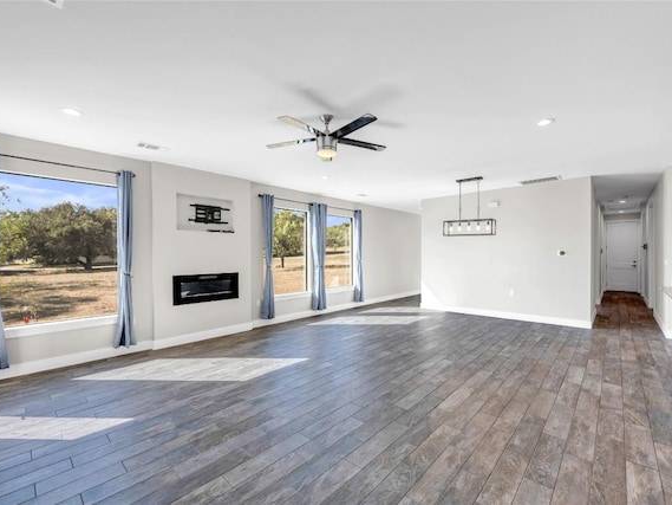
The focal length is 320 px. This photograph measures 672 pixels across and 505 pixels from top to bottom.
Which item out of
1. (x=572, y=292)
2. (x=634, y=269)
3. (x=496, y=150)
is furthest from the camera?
(x=634, y=269)

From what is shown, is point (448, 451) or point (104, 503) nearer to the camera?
point (104, 503)

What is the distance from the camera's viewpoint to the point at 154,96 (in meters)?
2.82

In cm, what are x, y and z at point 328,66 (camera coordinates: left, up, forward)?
(4, 131, 229)

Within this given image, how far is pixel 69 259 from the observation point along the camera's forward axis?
14.6 feet

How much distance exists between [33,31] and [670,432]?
518 centimetres

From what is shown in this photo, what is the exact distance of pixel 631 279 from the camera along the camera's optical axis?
9.61 meters

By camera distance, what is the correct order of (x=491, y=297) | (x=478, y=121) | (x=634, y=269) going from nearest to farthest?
1. (x=478, y=121)
2. (x=491, y=297)
3. (x=634, y=269)

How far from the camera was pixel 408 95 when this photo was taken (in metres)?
2.68

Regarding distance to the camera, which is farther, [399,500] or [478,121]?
[478,121]

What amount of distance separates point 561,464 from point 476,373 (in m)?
1.57

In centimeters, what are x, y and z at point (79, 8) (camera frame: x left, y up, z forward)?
(139, 132, 183)

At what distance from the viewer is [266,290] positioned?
6.31 metres

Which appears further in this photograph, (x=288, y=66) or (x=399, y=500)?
(x=288, y=66)

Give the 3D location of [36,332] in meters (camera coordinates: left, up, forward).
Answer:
(3.58, -0.96, 4.05)

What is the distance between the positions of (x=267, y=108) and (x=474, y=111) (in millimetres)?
1918

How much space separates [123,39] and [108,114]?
145 cm

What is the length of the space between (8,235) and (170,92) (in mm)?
3047

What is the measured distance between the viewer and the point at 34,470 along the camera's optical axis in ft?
7.41

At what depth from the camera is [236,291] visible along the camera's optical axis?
231 inches

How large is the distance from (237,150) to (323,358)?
2959mm

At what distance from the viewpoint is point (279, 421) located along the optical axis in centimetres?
275

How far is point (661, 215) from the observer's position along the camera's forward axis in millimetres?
5409
